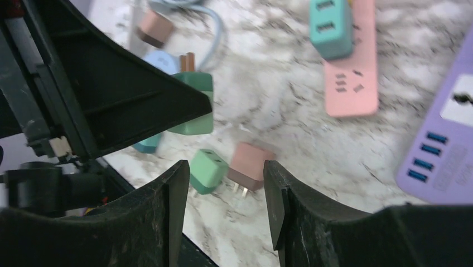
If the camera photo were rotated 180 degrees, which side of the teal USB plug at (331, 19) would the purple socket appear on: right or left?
left
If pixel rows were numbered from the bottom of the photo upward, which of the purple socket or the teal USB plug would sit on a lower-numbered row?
the purple socket
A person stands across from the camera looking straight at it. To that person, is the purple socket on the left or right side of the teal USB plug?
left
